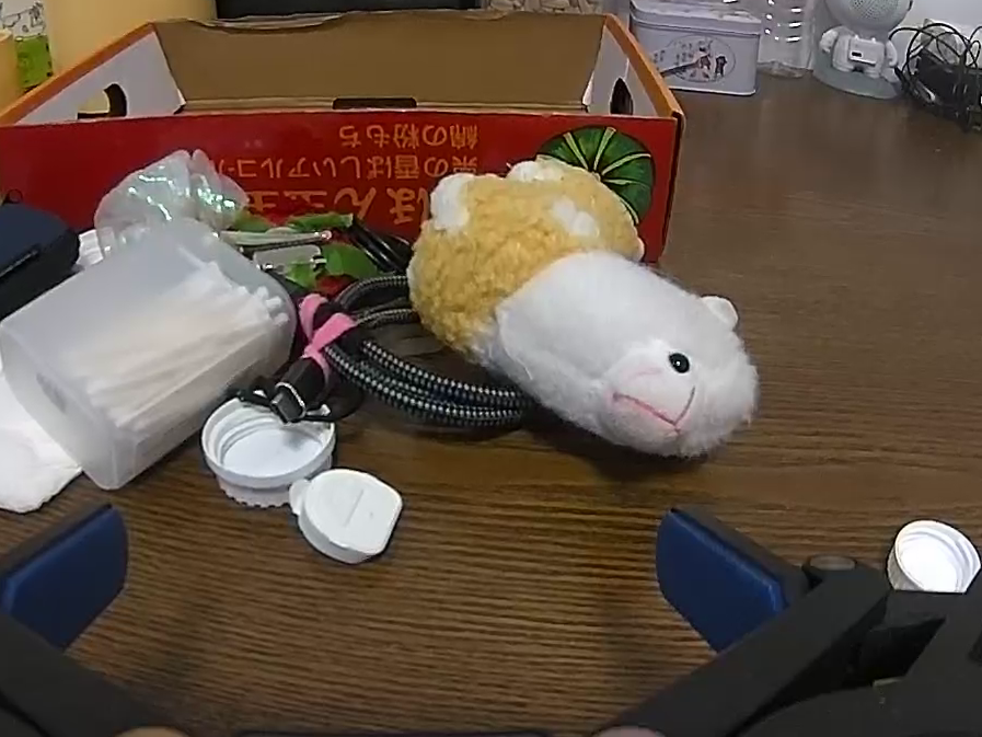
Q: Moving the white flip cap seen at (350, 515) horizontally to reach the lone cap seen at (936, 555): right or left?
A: right
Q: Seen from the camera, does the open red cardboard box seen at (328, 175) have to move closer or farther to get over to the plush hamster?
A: closer
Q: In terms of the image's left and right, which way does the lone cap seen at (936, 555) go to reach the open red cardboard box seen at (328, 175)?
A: left
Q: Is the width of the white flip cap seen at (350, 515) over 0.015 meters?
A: yes
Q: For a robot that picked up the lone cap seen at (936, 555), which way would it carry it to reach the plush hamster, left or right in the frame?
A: left
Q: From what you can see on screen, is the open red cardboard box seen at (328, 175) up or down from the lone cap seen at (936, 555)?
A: up
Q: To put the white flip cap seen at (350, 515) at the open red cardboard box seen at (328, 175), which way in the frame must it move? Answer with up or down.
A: up
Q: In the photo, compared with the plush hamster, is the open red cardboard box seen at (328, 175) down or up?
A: up
